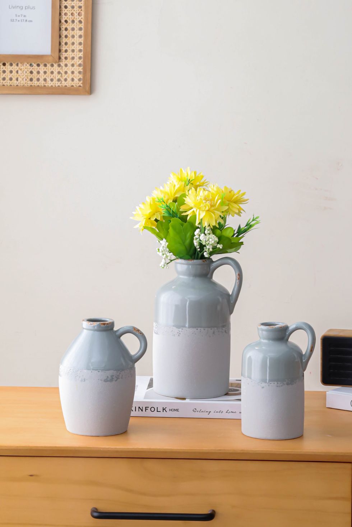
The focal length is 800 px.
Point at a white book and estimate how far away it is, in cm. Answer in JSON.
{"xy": [184, 406], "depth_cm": 126.2}
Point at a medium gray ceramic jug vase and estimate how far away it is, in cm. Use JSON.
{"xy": [194, 331], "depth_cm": 126.6}
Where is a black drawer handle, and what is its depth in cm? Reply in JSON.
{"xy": [152, 515], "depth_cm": 113.3}
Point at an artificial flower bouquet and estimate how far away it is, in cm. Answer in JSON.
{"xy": [193, 217], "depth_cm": 127.8}
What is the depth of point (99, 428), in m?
1.170
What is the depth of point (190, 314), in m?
1.268
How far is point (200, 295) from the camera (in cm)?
127.5
